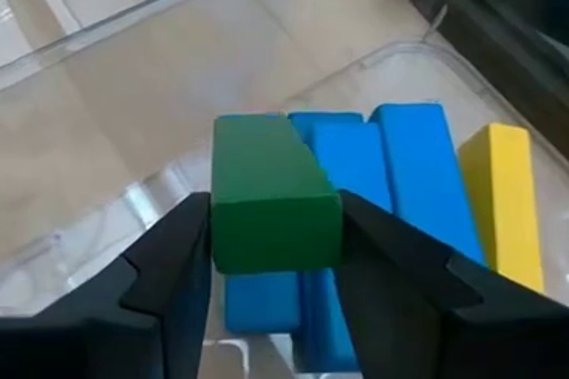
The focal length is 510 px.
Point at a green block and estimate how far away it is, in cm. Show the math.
Position in the image: (275, 218)
Edge pixels: (212, 194), (336, 194)
Size in the image = 336 - 212 = 124 px
Real size ≈ 2.3 cm
Depth = focal length · real size / size in the image = 510 · 2.3 / 124 = 9.5 cm
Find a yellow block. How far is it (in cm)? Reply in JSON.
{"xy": [497, 150], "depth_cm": 18.2}
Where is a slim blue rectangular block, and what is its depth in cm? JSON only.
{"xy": [424, 170], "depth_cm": 16.9}
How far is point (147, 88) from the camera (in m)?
0.215
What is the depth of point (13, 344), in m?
0.036
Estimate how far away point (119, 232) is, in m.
0.186
